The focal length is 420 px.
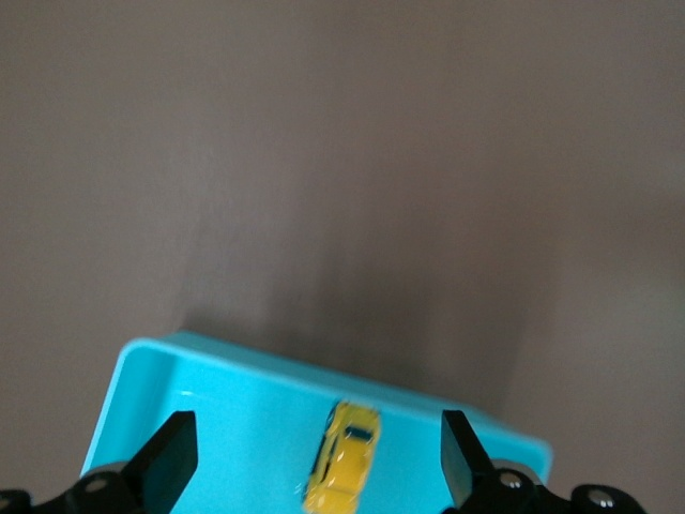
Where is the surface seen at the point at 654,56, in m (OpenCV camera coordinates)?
(0.332, -0.221, 0.443)

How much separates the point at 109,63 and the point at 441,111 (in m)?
0.296

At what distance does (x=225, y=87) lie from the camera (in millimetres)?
362

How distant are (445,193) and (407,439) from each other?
9.31 inches

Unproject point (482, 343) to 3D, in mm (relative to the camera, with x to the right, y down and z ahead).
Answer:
(134, 80, 407)

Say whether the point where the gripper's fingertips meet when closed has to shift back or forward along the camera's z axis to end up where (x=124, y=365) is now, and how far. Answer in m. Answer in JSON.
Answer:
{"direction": "forward", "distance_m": 0.087}

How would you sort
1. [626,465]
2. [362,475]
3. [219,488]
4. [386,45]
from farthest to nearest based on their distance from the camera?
[626,465], [386,45], [219,488], [362,475]

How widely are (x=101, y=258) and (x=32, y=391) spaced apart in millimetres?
120

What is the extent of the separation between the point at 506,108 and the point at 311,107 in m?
0.195

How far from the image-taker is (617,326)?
0.435 m

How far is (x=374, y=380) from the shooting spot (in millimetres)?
385

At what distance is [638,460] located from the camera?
0.440 m

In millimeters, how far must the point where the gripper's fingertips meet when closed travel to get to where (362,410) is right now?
188

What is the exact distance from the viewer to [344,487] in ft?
1.078

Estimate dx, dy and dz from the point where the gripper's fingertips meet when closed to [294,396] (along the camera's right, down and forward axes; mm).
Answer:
(-35, 58, 205)

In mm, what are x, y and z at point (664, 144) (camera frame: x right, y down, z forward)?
(345, -128, 446)

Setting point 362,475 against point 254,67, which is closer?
point 362,475

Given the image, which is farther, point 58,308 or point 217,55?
point 217,55

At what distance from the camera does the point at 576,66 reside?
42.6cm

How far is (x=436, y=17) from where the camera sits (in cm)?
39.8

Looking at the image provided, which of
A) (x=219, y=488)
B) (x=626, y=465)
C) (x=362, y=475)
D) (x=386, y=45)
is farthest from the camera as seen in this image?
(x=626, y=465)

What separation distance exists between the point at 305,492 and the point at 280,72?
1.233ft

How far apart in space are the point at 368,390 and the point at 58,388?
255mm

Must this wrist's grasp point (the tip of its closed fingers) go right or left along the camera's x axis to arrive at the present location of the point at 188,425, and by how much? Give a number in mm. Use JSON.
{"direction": "left", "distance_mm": 45}

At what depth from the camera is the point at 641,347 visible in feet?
1.447

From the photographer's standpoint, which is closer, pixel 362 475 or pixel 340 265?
pixel 362 475

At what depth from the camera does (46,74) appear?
33.6cm
